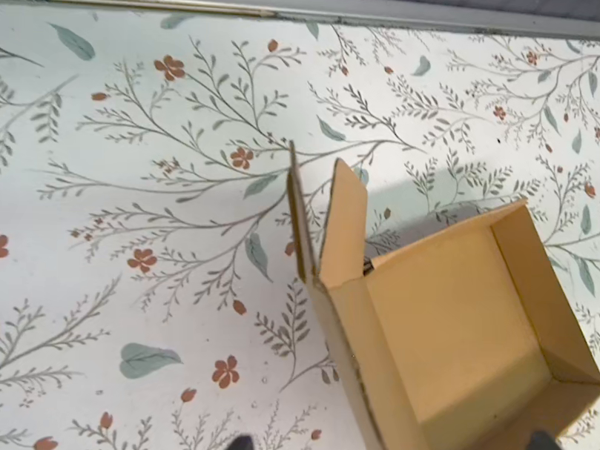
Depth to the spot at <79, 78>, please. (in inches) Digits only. 13
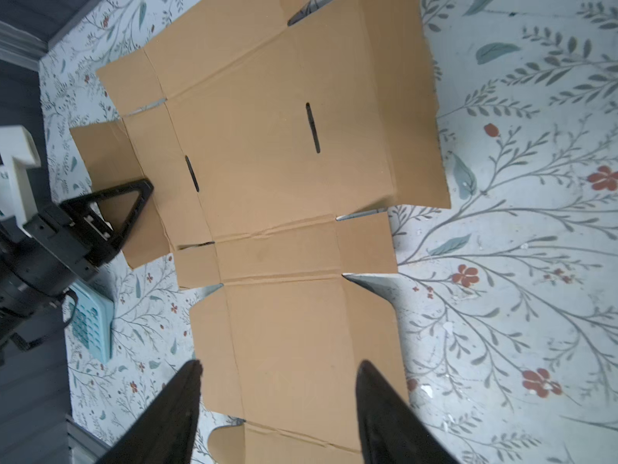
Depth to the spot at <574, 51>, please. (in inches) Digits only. 7
